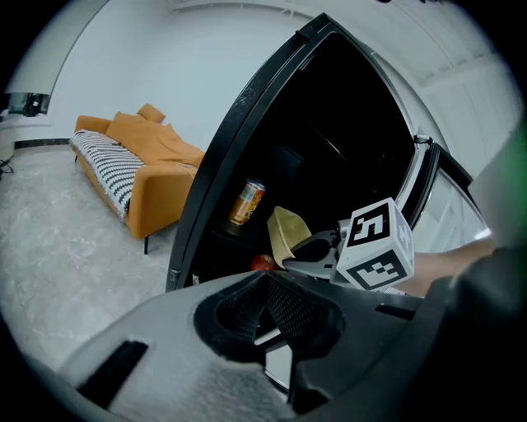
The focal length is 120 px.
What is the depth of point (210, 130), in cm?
87.4
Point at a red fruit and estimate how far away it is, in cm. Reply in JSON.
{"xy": [262, 263], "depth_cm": 35.3}
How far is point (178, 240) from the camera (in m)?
0.15
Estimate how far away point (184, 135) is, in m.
0.90
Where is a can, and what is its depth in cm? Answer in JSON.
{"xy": [248, 202], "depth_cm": 28.8}
